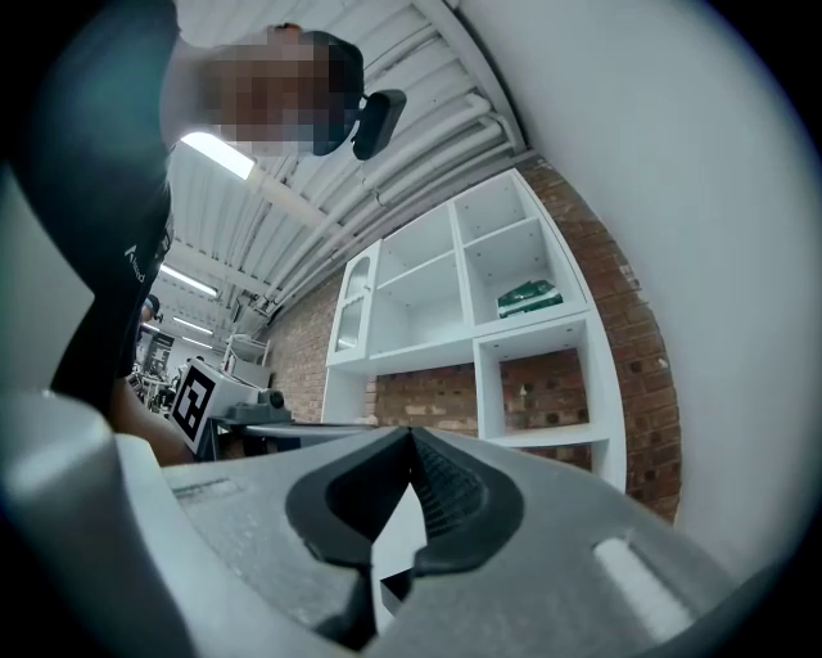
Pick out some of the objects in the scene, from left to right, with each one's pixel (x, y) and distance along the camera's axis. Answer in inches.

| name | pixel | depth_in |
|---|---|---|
| white shelf unit | [244, 359] | 133.4 |
| white shelf unit | [423, 296] | 36.2 |
| green package | [531, 296] | 17.8 |

